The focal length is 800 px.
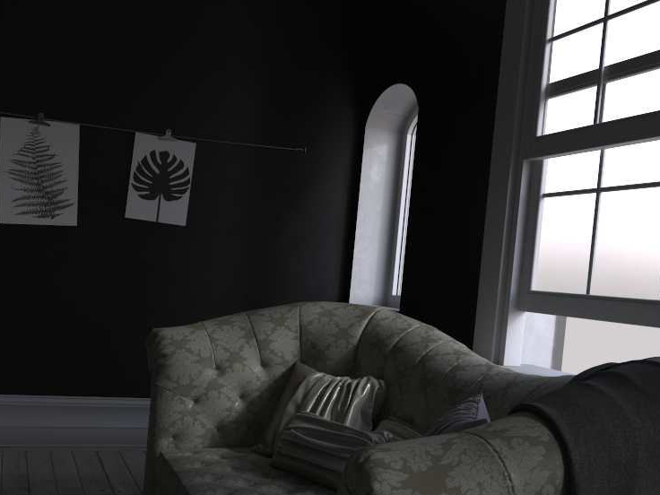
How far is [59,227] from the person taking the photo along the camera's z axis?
205 inches

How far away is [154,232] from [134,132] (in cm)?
67

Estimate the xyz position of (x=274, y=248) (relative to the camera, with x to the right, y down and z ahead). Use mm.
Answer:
(-394, 11, 5736)

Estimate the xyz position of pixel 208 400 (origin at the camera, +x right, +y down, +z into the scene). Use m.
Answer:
(-0.56, 0.70, 3.63)

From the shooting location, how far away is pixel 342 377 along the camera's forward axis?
147 inches

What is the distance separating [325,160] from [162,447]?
2872 millimetres

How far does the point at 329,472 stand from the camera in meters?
2.94

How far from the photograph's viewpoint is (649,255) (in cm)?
306

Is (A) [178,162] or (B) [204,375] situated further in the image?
(A) [178,162]

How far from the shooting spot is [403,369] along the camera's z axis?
3.44m

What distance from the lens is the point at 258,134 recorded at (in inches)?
224

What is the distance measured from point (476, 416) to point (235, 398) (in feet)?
4.81

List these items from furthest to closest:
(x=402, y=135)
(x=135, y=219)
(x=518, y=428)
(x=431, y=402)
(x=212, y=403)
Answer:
(x=402, y=135) > (x=135, y=219) > (x=212, y=403) > (x=431, y=402) > (x=518, y=428)

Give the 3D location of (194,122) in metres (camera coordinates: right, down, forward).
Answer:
(-0.92, -0.85, 5.53)

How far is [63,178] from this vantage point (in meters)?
5.22

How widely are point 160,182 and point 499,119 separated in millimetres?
2470

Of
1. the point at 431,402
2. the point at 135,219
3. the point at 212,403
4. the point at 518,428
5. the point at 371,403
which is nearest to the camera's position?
the point at 518,428

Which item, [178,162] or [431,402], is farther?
[178,162]

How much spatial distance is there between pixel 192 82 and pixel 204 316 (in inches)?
62.6

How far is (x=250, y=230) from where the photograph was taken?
567 cm

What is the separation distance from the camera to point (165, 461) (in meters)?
3.37

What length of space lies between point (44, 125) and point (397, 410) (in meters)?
3.14

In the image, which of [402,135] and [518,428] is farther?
[402,135]
